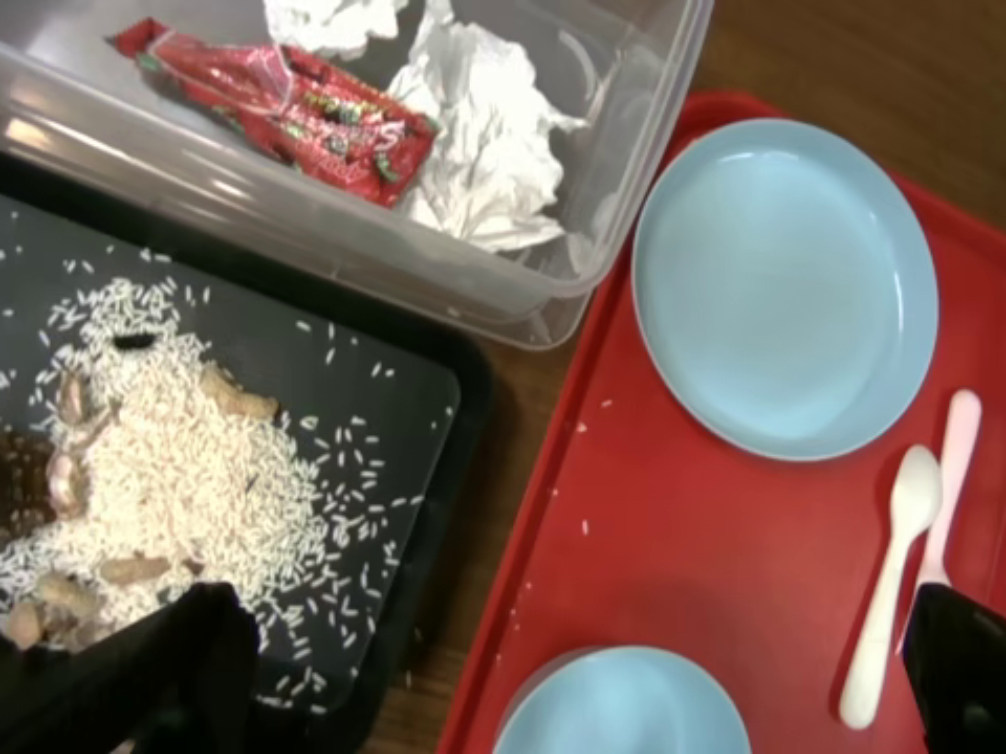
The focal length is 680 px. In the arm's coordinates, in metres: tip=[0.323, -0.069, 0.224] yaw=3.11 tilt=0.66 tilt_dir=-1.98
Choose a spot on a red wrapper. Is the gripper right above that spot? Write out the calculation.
Red wrapper: at (321, 122)
Going straight down, the gripper lands at: (444, 521)
Offset right in the picture ≈ -0.063 m
Offset up in the picture ≈ 0.175 m
Picture right, in the arm's axes = (cos(yaw), sin(yaw)) = (cos(3.11), sin(3.11)) = (-1.000, 0.032)
Picture up, in the arm's axes = (-sin(yaw), cos(yaw)) = (-0.032, -1.000)
Move = offset right × picture right + offset up × picture up = -0.063 × (-1.000, 0.032) + 0.175 × (-0.032, -1.000) = (0.057, -0.177) m
Target = tip + move = (0.323, -0.069) + (0.057, -0.177) = (0.380, -0.246) m
Distance to move = √(0.057² + (-0.177)²) = 0.186 m
Lined up (within 0.02 m)? 0.186 ≥ 0.02, so no
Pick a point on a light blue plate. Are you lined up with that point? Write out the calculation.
Light blue plate: at (782, 271)
Going straight down, the gripper lands at: (444, 521)
Offset right in the picture ≈ 0.182 m
Offset up in the picture ≈ 0.136 m
Picture right, in the arm's axes = (cos(yaw), sin(yaw)) = (cos(3.11), sin(3.11)) = (-1.000, 0.032)
Picture up, in the arm's axes = (-sin(yaw), cos(yaw)) = (-0.032, -1.000)
Move = offset right × picture right + offset up × picture up = 0.182 × (-1.000, 0.032) + 0.136 × (-0.032, -1.000) = (-0.186, -0.130) m
Target = tip + move = (0.323, -0.069) + (-0.186, -0.130) = (0.137, -0.199) m
Distance to move = √((-0.186)² + (-0.130)²) = 0.227 m
Lined up (within 0.02 m)? 0.227 ≥ 0.02, so no
